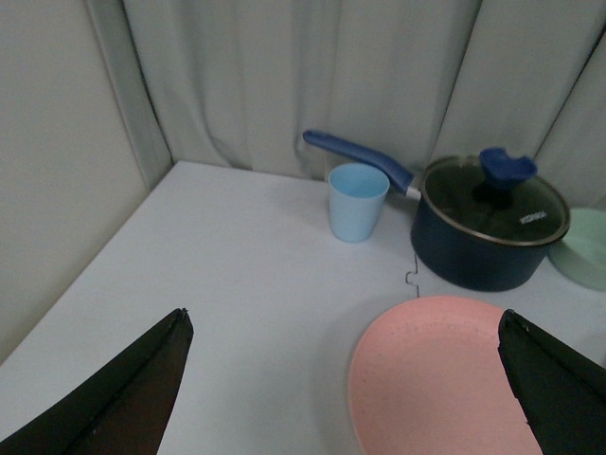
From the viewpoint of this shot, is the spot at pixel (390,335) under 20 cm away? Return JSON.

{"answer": false}

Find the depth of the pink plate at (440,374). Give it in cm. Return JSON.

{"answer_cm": 37.0}

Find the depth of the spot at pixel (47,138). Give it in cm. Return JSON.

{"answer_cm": 39.4}

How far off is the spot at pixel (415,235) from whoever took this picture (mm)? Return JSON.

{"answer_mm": 496}

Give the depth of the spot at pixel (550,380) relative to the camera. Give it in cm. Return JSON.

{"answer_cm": 8.1}

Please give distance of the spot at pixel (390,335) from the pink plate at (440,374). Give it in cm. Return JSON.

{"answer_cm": 6.0}

